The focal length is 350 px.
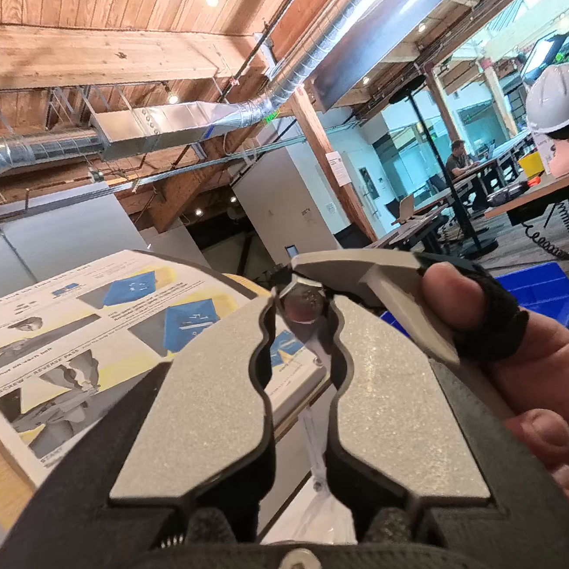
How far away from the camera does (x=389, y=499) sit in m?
0.059

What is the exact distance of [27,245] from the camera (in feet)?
13.764

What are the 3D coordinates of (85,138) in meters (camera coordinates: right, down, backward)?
(-1.660, -1.179, -3.267)

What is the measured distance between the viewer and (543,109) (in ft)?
4.384

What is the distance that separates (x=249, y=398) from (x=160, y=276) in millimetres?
459

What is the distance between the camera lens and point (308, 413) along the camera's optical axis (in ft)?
1.222

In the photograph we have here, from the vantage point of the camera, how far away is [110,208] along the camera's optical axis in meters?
4.898

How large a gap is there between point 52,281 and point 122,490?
581 mm

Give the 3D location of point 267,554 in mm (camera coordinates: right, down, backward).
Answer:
(-2, 39, -46)

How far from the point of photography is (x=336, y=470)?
0.067 meters

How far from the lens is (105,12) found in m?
3.262

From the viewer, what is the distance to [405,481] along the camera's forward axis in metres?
0.059

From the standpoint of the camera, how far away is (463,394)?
0.078 m

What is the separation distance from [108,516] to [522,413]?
0.148 m

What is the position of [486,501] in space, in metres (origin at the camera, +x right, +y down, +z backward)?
(0.036, 0.039, -0.055)
